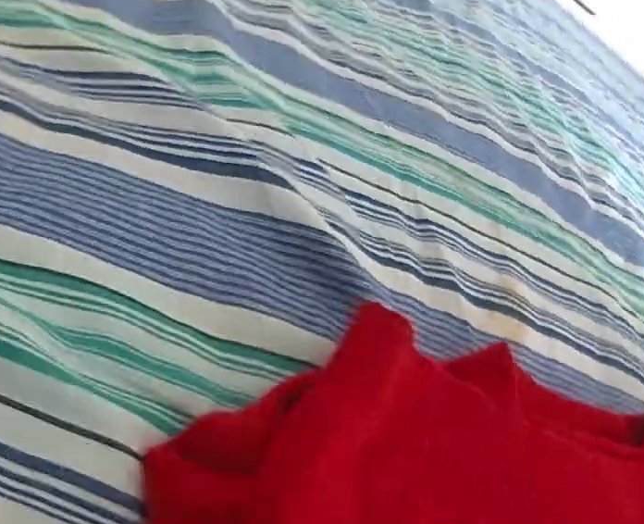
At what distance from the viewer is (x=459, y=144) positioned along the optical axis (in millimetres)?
410

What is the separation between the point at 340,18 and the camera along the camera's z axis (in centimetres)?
48.6

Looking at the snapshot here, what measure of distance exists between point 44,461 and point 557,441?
23.1 centimetres

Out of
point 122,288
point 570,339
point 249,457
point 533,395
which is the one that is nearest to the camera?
point 249,457

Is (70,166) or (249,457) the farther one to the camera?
(70,166)

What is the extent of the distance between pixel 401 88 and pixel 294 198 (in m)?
0.20

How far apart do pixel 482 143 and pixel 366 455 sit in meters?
0.31

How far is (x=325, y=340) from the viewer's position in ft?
0.76

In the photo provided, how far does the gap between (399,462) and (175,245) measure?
0.12 meters

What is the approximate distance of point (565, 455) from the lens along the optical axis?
0.26 metres

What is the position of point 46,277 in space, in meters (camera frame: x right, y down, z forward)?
(-0.098, 0.002, 0.190)

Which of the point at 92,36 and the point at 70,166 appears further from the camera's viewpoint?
the point at 92,36

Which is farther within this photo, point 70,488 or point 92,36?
point 92,36

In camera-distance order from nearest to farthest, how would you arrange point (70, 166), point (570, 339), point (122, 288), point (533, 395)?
point (122, 288), point (70, 166), point (533, 395), point (570, 339)

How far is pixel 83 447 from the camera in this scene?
15.9 cm

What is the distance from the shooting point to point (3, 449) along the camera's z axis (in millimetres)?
145

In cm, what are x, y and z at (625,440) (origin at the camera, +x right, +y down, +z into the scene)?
(18.2, 9.3, 29.1)

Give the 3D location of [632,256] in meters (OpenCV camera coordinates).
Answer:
(0.276, -0.018, 0.460)

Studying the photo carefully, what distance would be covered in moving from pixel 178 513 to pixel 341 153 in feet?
0.74

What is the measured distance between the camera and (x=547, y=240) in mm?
384

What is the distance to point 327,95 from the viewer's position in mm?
367

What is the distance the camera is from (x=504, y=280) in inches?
12.73

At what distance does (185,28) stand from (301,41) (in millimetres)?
95
